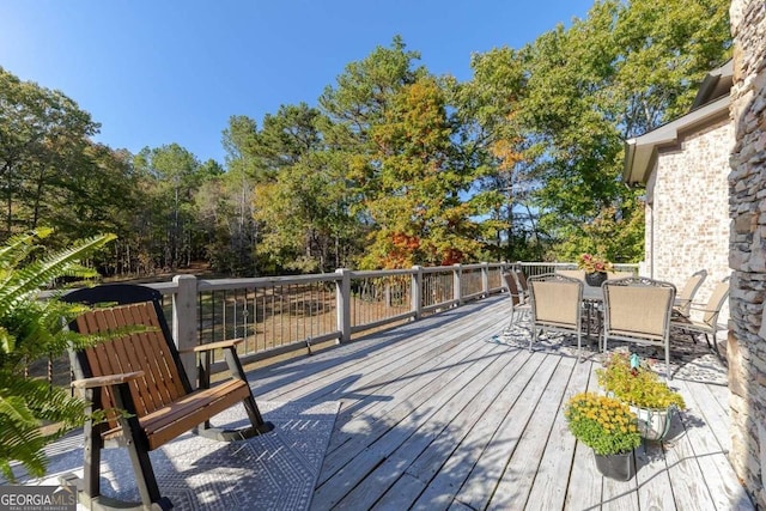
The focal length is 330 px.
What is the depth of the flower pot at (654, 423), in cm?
196.6
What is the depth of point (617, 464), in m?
1.768
